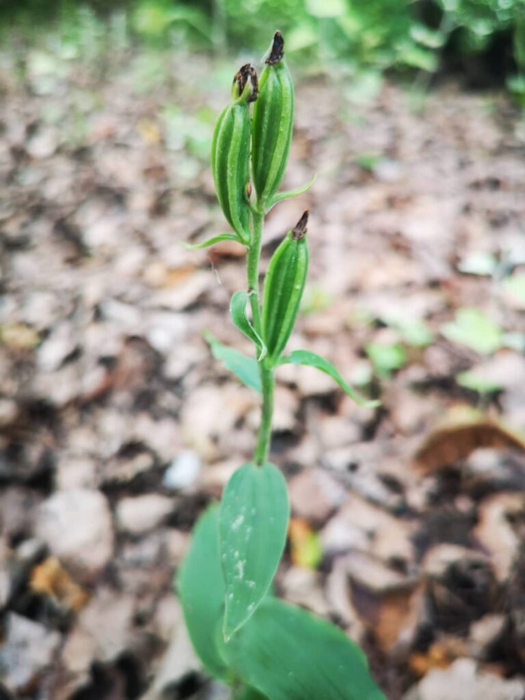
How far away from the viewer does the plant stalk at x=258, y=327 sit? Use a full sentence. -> The range from the camera to the plant stalk at x=258, y=327 is 0.129 meters.
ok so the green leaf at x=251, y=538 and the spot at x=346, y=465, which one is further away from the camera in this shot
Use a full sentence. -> Given the green leaf at x=251, y=538 and the spot at x=346, y=465, the farther one from the lens is the spot at x=346, y=465.
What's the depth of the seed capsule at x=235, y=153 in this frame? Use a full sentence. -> The distance from the camera to the seed capsule at x=235, y=153 is 0.109 meters.
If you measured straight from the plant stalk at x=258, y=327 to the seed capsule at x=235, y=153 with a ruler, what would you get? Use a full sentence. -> The distance from the plant stalk at x=258, y=327 to the seed capsule at x=235, y=153 is 0.035 meters.
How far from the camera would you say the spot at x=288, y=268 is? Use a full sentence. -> The range from the camera to the spot at x=288, y=268 is 0.122 meters.
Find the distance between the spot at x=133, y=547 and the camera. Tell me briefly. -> The spot at x=133, y=547 sits 0.177 meters from the camera.
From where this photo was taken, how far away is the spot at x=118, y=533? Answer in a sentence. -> The distance between the camera and the spot at x=118, y=533 comes out to 0.179 meters.
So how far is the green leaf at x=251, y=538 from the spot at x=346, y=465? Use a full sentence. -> A string stretched from the green leaf at x=251, y=538 to the spot at x=346, y=465 would measure 0.073 meters.
